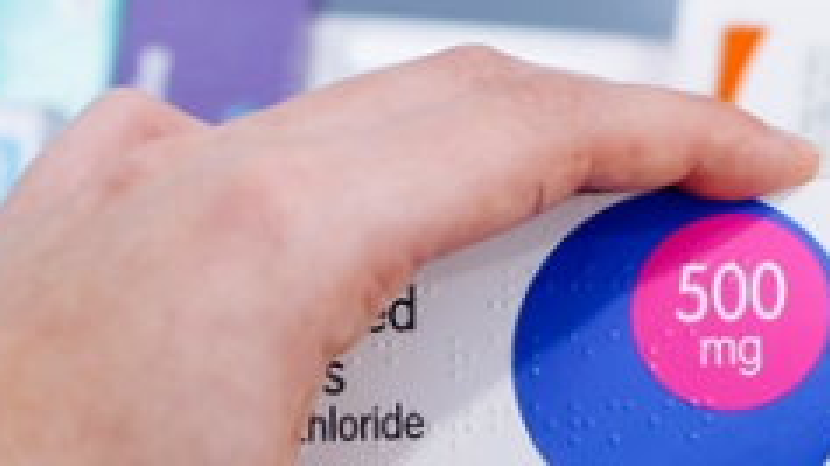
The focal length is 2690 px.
depth of the pink circle label near 730,313
(A) 9.7 cm (B) 43.0 cm (C) 20.4 cm
-> (B)
depth of the blue circle label near 646,401
(A) 43.1 cm (B) 210.1 cm (C) 73.1 cm (D) 123.9 cm
-> (A)
depth of the spot at 183,19
(A) 59.0 cm (B) 31.8 cm
-> (A)
depth of the spot at 628,264
(A) 26.6 cm (B) 43.3 cm
-> (B)
depth of the spot at 351,229
(A) 27.3 cm (B) 40.3 cm
-> (B)
depth of the spot at 334,310
(A) 285.1 cm (B) 148.7 cm (C) 77.5 cm (D) 40.4 cm
-> (D)
What's the as-the-crow-flies distance from the blue circle label near 646,401 to the pink circle label near 730,313?
(A) 1.9 cm (B) 3.0 cm
-> (A)
Measure how far the spot at 334,310 and the spot at 628,264 are from each other.
(A) 26.7 cm (B) 15.6 cm (C) 5.3 cm (D) 9.1 cm
-> (C)
